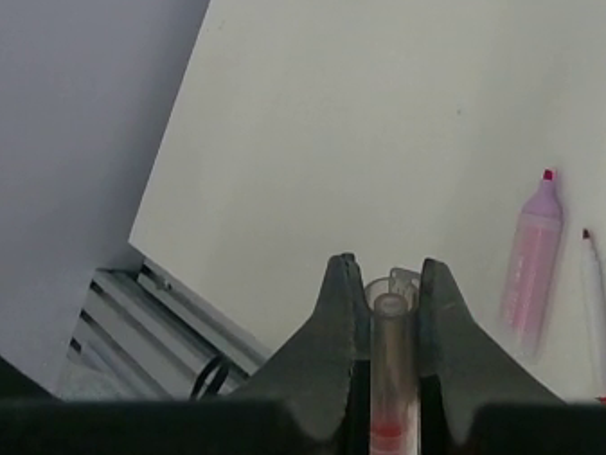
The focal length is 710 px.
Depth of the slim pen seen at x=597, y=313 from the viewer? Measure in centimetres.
33.6cm
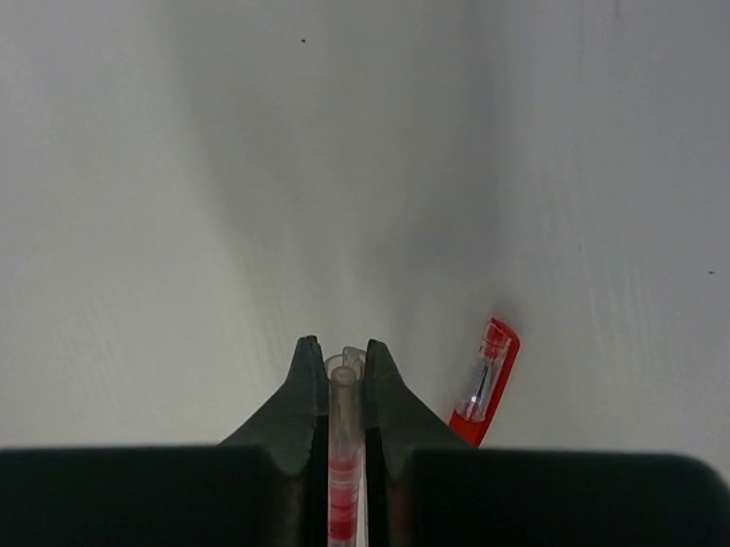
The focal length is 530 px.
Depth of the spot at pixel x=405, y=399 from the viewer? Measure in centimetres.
9.7cm
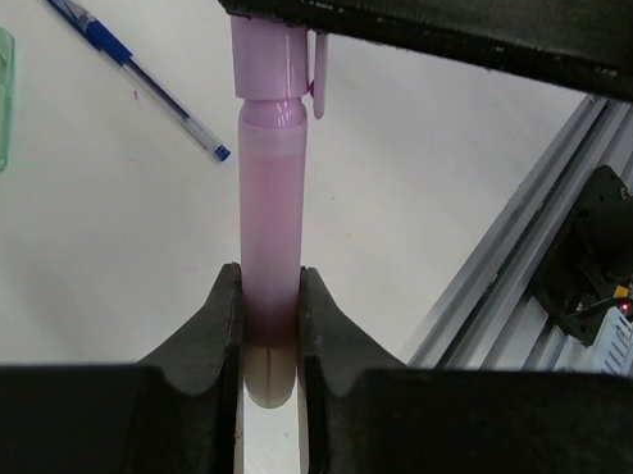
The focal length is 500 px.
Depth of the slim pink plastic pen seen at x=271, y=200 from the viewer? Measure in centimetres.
10.2cm
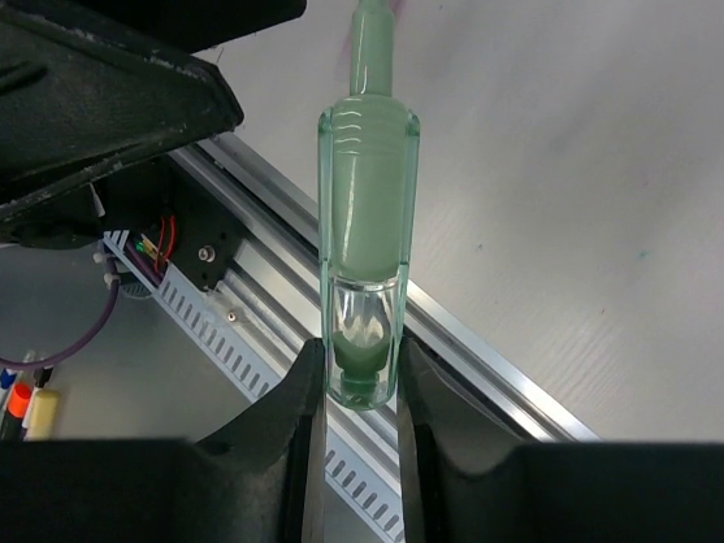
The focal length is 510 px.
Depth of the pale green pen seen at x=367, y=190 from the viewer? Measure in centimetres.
13.0cm
